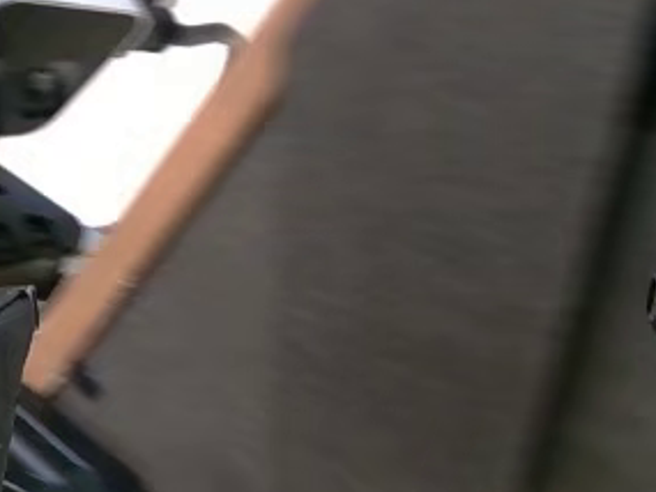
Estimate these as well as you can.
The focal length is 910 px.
Which is nearest the camera out of pixel (574, 442) and pixel (44, 67)?
[a] pixel (574, 442) [b] pixel (44, 67)
Answer: [a] pixel (574, 442)
Between pixel (178, 191) and pixel (28, 217), which is nearer the lens?
[a] pixel (28, 217) [b] pixel (178, 191)
Answer: [b] pixel (178, 191)
How long would a straight line from pixel (530, 327) to the fold-out stand at (565, 373) be?
Answer: 8 mm.
I need to know if the fold-out stand at (565, 373) is closer than 60 mm to the camera.
[a] Yes [b] No
Answer: [b] No
what depth is pixel (576, 408) at
[a] 76 mm [b] 44 mm [c] 131 mm [d] 225 mm
Answer: [c] 131 mm
Camera distance of pixel (408, 244)?
[a] 14 mm [b] 65 mm [c] 30 mm [d] 139 mm
Answer: [d] 139 mm
How far off is pixel (530, 327) from whoever took this picture?
[a] 31 mm [b] 64 mm [c] 131 mm
Answer: [c] 131 mm
